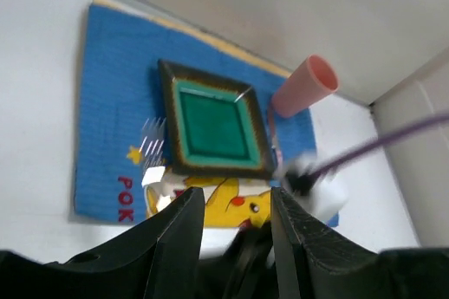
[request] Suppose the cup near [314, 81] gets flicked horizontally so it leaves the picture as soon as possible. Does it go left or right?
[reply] right
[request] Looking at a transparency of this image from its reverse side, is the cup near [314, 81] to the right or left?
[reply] left
